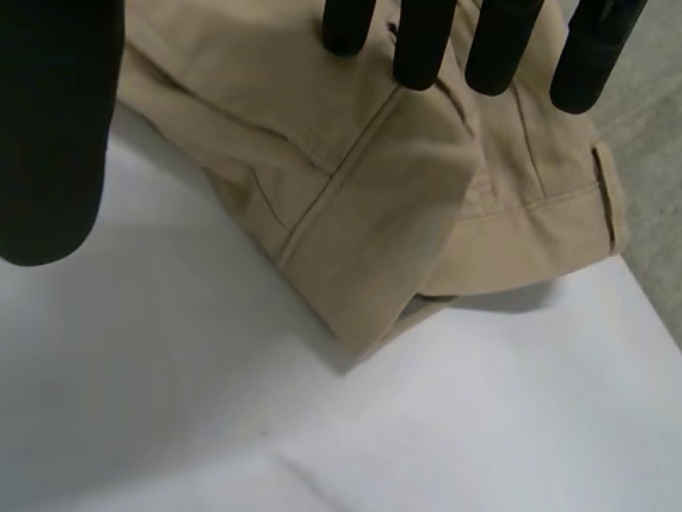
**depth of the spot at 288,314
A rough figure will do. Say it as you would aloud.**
Nineteen centimetres

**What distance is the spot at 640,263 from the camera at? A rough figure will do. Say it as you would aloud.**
Fifty-seven centimetres

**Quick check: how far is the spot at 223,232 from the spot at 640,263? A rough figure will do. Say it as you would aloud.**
Fifty-three centimetres

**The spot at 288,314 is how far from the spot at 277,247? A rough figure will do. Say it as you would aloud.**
Two centimetres

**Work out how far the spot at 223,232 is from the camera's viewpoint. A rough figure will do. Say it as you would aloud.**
Eighteen centimetres

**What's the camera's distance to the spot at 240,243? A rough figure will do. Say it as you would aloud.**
Eighteen centimetres

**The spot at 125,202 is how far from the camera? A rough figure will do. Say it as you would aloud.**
Sixteen centimetres

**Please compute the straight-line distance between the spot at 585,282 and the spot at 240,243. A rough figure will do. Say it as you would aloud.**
Thirty-two centimetres

